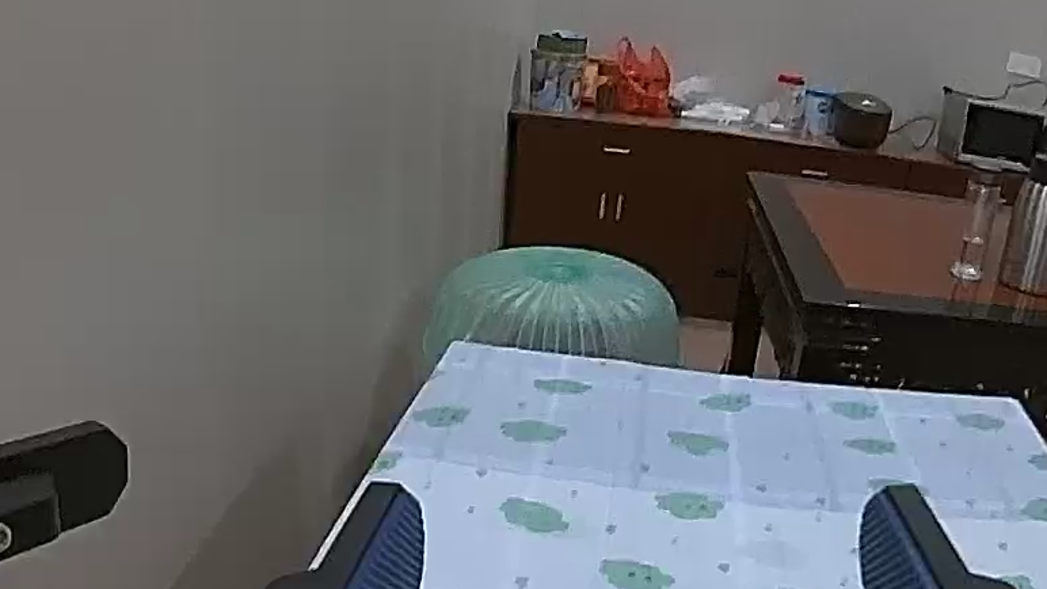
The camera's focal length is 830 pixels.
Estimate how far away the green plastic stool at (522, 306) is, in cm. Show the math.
True size ≈ 52.1 cm
Opposite edges: (434, 308), (674, 305)
Size in pixels = sqrt((674 - 434)^2 + (308 - 305)^2) = 240 px
Distance from the camera = focal length * true size / size in pixels = 830 * 52.1 / 240 = 180.2 cm
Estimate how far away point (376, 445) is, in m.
1.678
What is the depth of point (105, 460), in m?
0.133
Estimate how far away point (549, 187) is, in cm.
317.5
